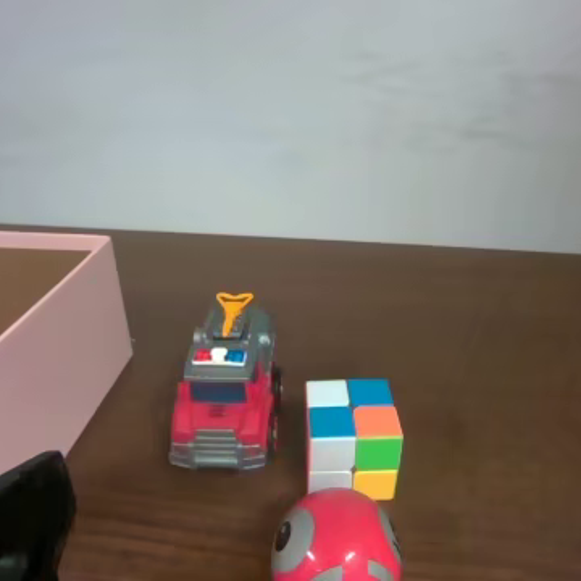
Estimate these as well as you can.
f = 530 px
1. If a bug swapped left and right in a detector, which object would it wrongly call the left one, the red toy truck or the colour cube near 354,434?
the colour cube
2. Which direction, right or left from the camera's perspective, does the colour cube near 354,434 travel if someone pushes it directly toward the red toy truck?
left
